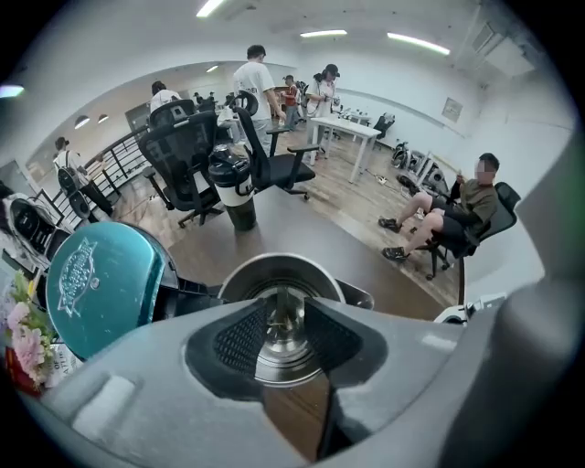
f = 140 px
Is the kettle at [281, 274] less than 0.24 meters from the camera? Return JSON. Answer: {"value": true}
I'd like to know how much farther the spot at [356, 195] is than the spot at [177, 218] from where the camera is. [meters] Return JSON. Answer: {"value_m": 0.32}
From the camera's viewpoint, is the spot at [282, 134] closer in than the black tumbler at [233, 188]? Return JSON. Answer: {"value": false}
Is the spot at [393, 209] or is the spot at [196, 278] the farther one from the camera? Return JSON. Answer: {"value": "spot at [393, 209]"}
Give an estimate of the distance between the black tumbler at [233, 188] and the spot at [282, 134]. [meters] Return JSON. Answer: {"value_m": 3.96}
